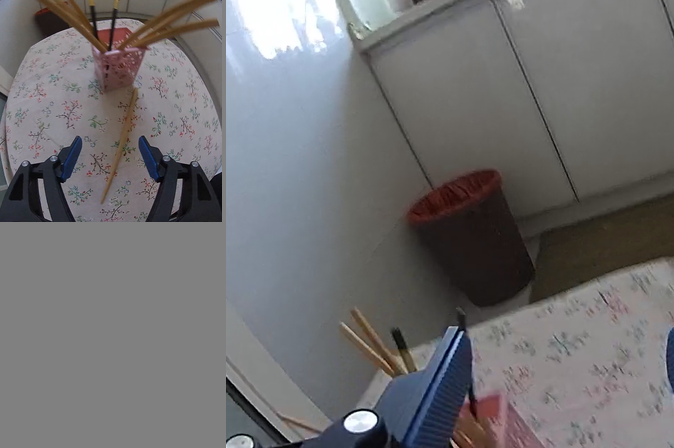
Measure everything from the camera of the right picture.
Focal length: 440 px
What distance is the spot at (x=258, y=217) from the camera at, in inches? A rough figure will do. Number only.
30

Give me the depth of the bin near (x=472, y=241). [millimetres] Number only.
1060

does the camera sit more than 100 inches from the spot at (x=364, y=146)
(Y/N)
N

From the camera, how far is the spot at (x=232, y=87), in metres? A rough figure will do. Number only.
0.76

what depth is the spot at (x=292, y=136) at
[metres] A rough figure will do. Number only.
0.89

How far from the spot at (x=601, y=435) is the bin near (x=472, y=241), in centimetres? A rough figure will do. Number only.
72

